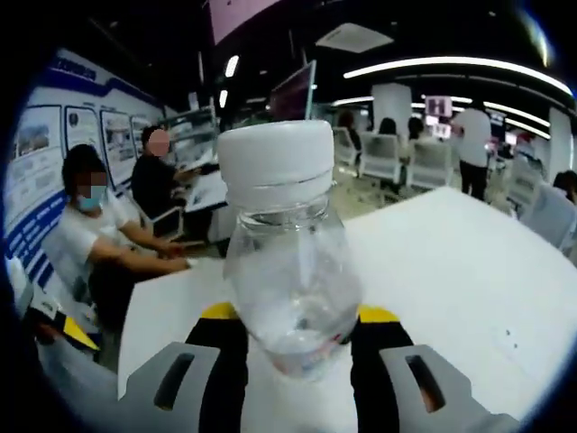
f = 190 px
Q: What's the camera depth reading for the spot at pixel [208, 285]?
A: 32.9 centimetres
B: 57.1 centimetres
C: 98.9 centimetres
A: A
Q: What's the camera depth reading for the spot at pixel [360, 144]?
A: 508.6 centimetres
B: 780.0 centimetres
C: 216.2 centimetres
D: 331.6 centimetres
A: C
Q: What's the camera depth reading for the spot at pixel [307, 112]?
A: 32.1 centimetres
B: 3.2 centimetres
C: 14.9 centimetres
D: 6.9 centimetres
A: A
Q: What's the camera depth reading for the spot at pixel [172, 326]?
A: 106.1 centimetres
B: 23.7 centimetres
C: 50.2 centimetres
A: B
